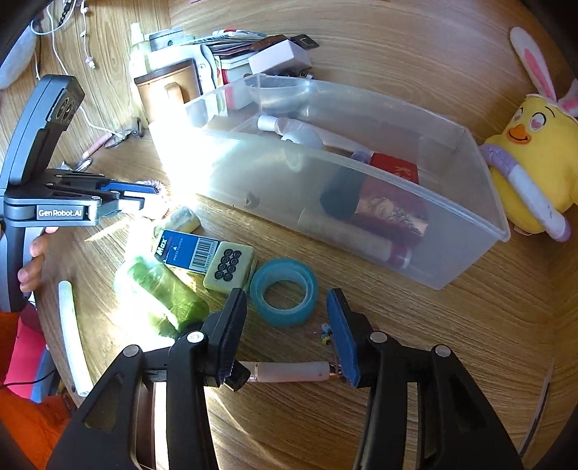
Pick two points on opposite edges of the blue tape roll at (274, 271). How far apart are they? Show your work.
True size ≈ 4.1 cm
Opposite edges: (283, 258), (283, 326)
Size in pixels = 326 - 258 = 68 px
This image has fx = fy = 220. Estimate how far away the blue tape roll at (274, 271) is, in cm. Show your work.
Depth = focal length · true size / size in pixels = 220 · 4.1 / 68 = 13.3 cm
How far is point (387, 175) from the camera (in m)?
0.094
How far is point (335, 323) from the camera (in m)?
0.093
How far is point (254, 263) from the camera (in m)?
0.147
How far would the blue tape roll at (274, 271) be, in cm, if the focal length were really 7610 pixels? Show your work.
Depth = focal length · true size / size in pixels = 7610 · 4.1 / 68 = 458.8 cm
